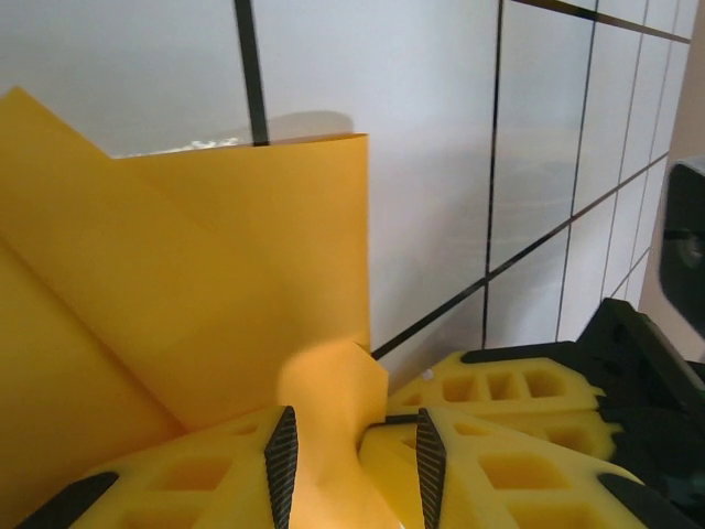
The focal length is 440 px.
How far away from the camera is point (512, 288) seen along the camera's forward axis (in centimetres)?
19.8

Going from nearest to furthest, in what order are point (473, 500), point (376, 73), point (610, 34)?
point (473, 500), point (376, 73), point (610, 34)

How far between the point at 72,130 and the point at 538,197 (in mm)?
186

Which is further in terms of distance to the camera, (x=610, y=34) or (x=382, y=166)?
(x=610, y=34)

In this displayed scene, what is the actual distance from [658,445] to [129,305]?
121 mm

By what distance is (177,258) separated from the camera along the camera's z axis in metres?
0.075

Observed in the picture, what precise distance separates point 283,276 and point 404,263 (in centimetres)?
4.8

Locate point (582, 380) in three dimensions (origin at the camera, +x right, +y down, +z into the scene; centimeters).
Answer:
(6.7, 3.3, 12.6)

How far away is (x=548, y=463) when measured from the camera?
67 millimetres

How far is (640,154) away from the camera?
34.3 centimetres

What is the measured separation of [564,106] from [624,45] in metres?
0.095

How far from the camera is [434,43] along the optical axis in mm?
119

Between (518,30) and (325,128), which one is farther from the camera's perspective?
(518,30)

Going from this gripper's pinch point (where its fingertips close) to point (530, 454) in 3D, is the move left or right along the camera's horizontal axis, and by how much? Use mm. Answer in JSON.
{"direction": "right", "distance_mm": 27}

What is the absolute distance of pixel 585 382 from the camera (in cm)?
12.5

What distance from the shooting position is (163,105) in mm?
70

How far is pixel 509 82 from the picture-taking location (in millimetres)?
155

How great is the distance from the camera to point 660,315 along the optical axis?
21.94 inches

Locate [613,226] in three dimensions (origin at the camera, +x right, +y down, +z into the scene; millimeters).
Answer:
(196, -30, 323)

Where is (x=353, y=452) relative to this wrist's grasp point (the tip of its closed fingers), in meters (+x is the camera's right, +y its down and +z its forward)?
(-0.001, 0.018, 0.028)

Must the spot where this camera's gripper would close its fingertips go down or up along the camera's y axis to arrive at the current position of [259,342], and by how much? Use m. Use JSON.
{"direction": "up", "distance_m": 0.018}

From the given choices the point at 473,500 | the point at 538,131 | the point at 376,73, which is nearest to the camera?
the point at 473,500

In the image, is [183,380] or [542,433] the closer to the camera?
[183,380]

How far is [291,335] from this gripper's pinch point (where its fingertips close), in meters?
0.024

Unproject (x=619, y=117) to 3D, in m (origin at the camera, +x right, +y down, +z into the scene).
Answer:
(0.170, -0.095, 0.273)

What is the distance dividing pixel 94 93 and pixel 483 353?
125mm

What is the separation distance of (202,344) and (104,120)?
0.135 ft
